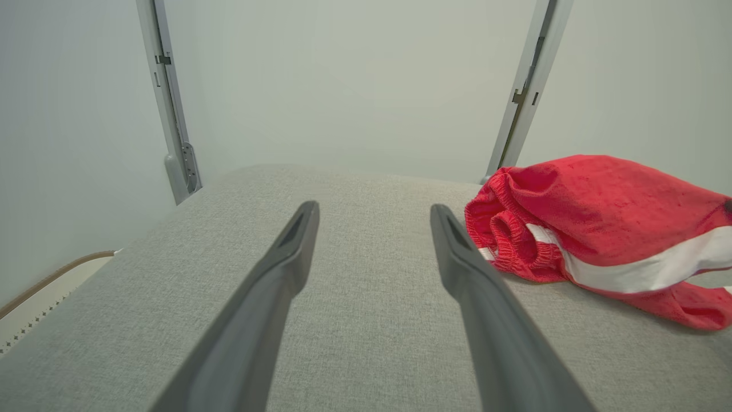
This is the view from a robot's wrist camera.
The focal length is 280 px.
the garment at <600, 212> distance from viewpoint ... 23.8 cm
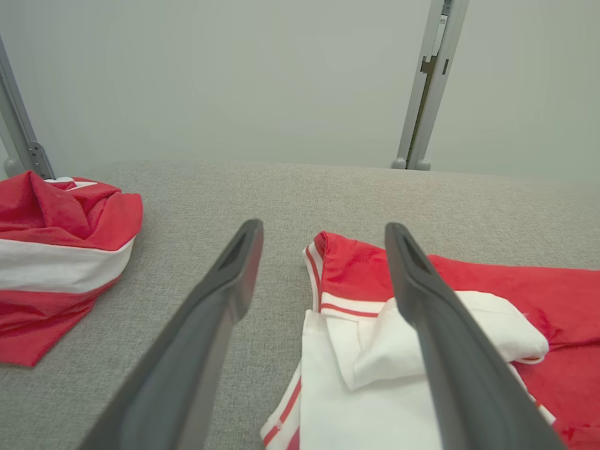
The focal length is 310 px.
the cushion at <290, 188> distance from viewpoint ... 38.8 cm
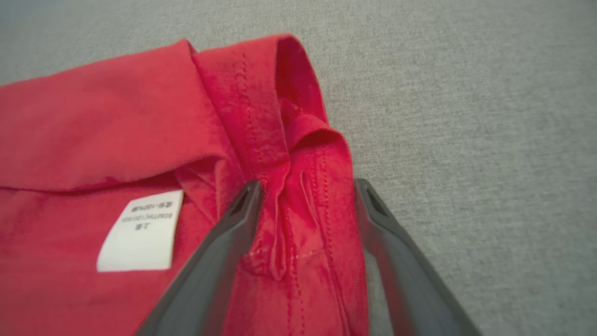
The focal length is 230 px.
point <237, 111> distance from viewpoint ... 9.2 cm
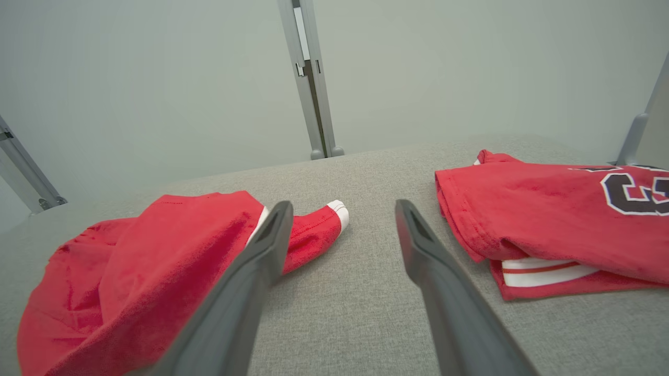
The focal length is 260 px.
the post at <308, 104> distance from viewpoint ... 78.6 cm
